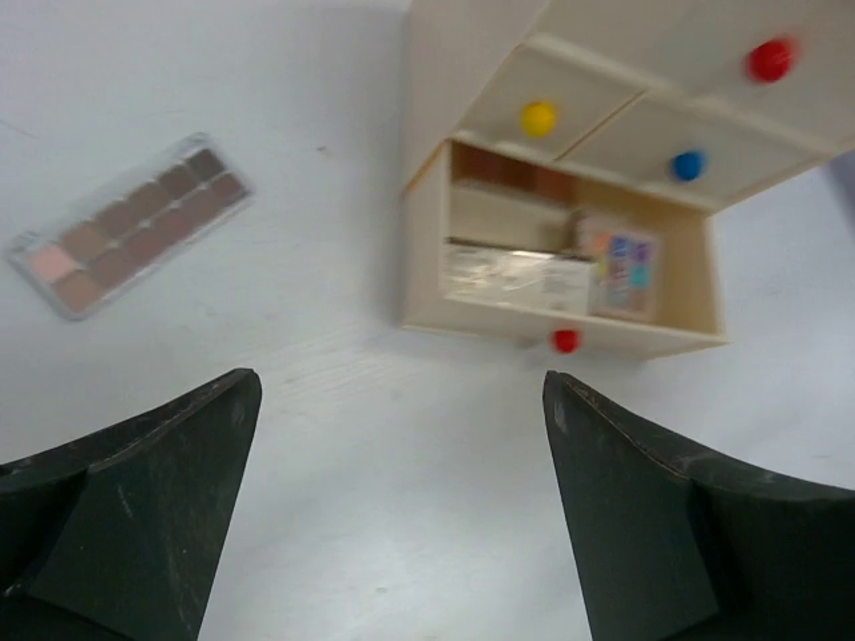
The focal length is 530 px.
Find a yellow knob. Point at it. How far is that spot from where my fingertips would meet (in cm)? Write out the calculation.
Where the fingertips would meet: at (398, 384), depth ≈ 14.9 cm
Yellow knob: at (539, 119), depth ≈ 29.1 cm
Forward = object depth - fingertip depth = 29.1 - 14.9 = 14.2 cm
Right of the fingertips ≈ 7.3 cm
Down from the fingertips ≈ -13.2 cm
Straight-line distance = √(forward² + right² + down²) = √(14.2² + 7.3² + (-13.2)²) = 20.7 cm
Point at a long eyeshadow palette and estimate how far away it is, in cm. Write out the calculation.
Location: (123, 233)
Edge pixels: (37, 287), (224, 162)
Size in pixels = √((224 - 37)² + (287 - 162)²) = 225 px
Physical size ≈ 12.9 cm
Depth = focal length · physical size / size in pixels = 530 · 12.9 / 225 = 30.4 cm
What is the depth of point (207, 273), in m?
0.317
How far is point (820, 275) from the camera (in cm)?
48.8
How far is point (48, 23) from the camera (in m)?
0.322
